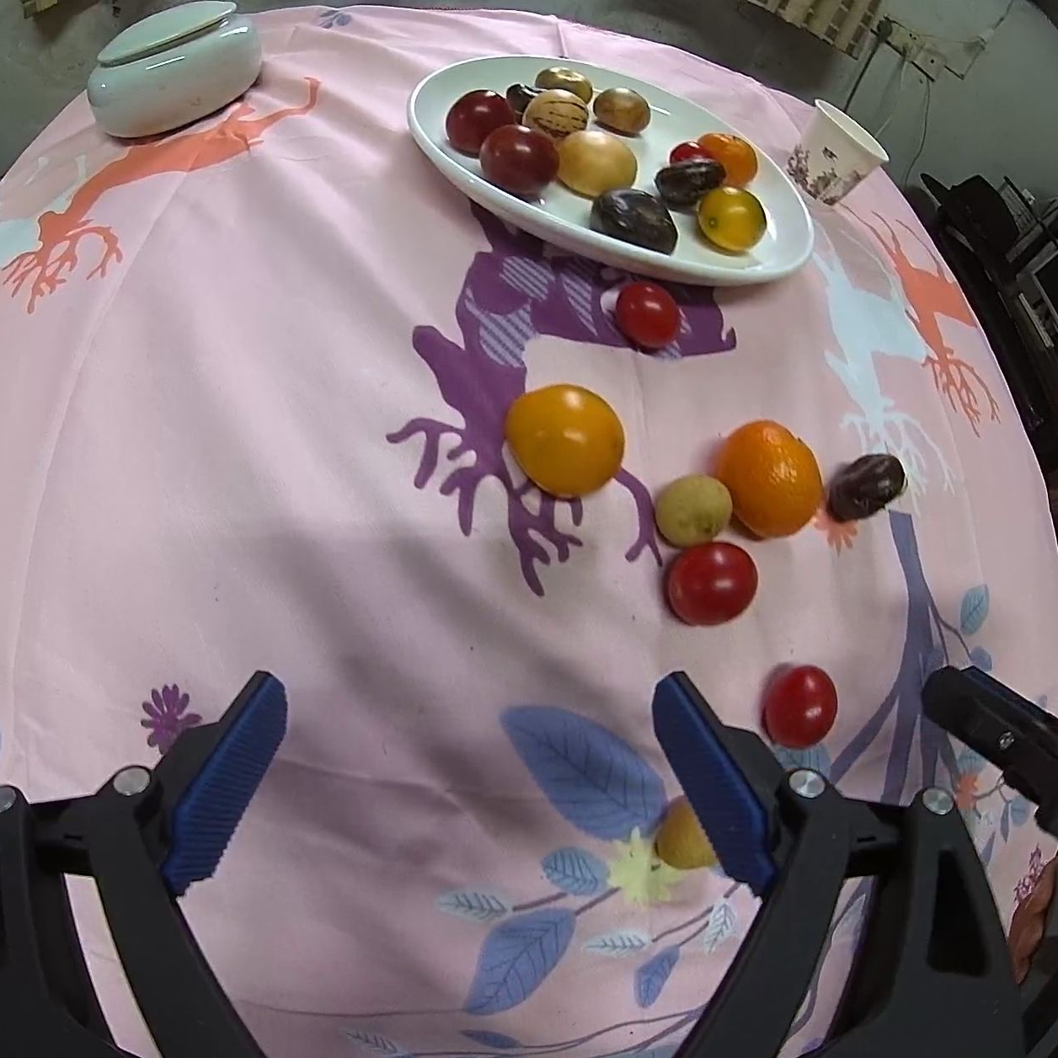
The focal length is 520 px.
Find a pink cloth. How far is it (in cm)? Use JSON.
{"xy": [221, 366], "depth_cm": 18.7}
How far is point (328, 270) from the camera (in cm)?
20.6
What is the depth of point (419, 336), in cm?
20.0
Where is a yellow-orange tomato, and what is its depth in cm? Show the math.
Pixel: (563, 435)
Edge pixels: (537, 389), (597, 489)
Size in pixels = √((597 − 537)² + (489 − 389)²) = 117 px
Physical size ≈ 3.9 cm
Depth = focal length × physical size / size in pixels = 520 × 3.9 / 117 = 17.3 cm
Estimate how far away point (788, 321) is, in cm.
23.6
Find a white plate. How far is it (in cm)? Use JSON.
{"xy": [427, 104], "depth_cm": 22.4}
